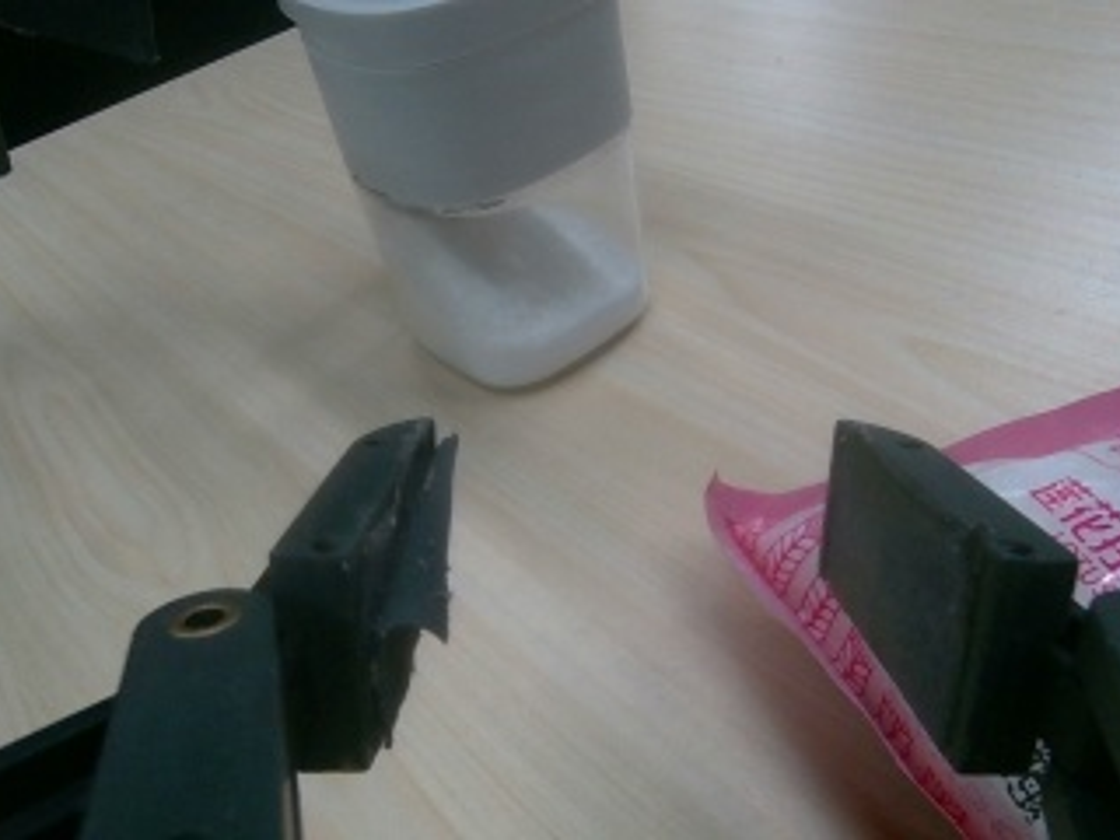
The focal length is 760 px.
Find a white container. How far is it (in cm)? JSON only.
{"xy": [474, 85], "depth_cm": 17.5}
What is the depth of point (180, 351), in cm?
29.6
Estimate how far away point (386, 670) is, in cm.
7.2
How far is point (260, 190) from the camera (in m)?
0.387
